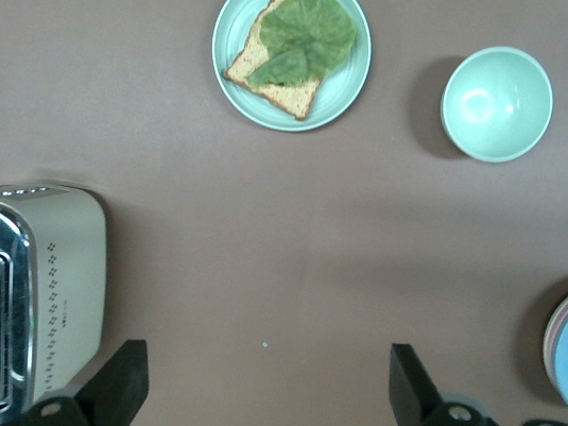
<question>Find the distance between the spot at pixel [515, 379] and the camera. I need it in mm. Return JSON.</question>
<answer>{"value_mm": 590}</answer>
<question>Is the gap between the camera and the spot at pixel [536, 96] smaller than 300 millimetres? Return JSON.</question>
<answer>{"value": false}</answer>
<question>Camera distance of the spot at pixel [200, 251]? I need it in mm. Return JSON.</question>
<answer>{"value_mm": 570}</answer>
<question>I need to know if the spot at pixel [314, 187] is closer than 1300 millimetres to the camera. Return JSON.</question>
<answer>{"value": true}</answer>
<question>Estimate how far from the lens the spot at pixel [403, 257] is. I need it in mm. Return JSON.</question>
<answer>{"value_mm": 568}</answer>
<question>The spot at pixel [403, 257] from the spot at pixel [200, 251], distance? I need it in mm. Return JSON.</question>
<answer>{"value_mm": 282}</answer>
<question>What's the distance from my viewpoint to the spot at pixel [511, 153]? I need it in mm. Return JSON.</question>
<answer>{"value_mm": 508}</answer>
